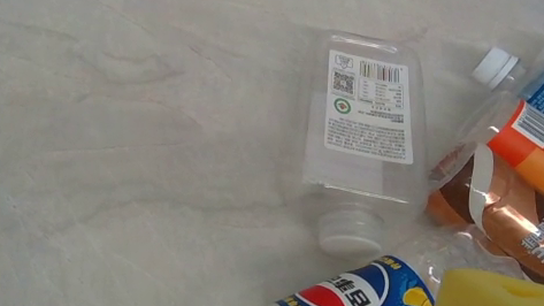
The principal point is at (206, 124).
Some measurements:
Position of the white label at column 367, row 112 w.r.t. the fingertips, camera axes x right, y down, z forward, in cm.
Answer:
(11.1, -4.4, 22.0)
